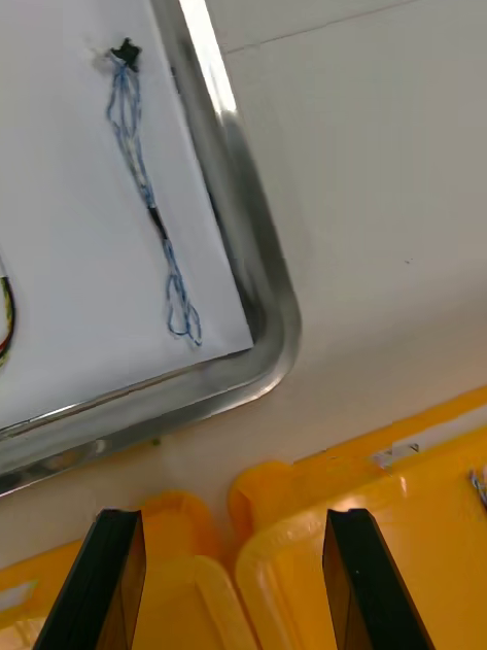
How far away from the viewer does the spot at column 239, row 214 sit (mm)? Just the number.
210
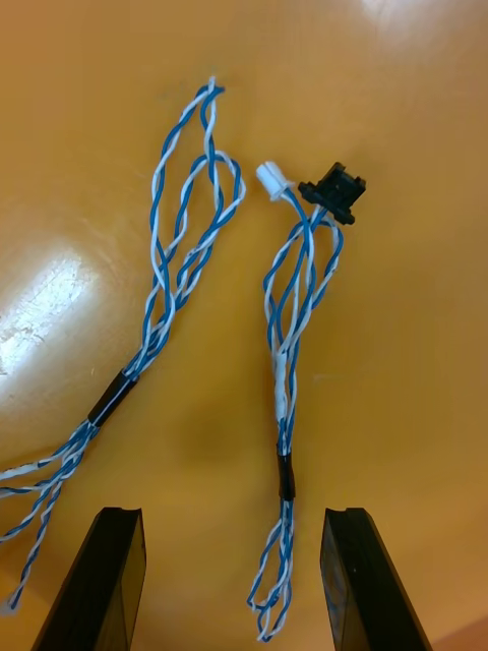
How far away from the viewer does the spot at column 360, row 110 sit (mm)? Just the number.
95
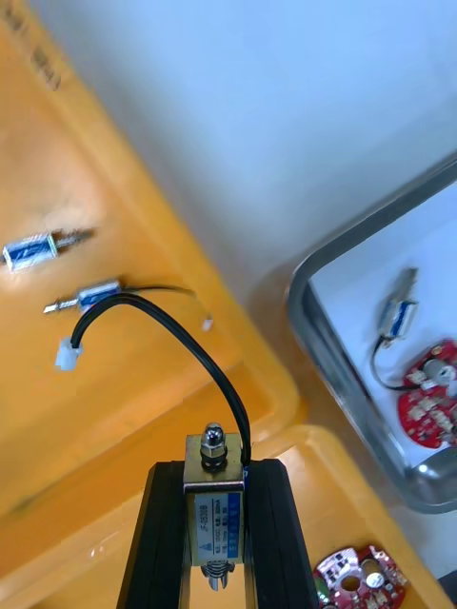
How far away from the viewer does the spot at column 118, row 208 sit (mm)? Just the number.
244
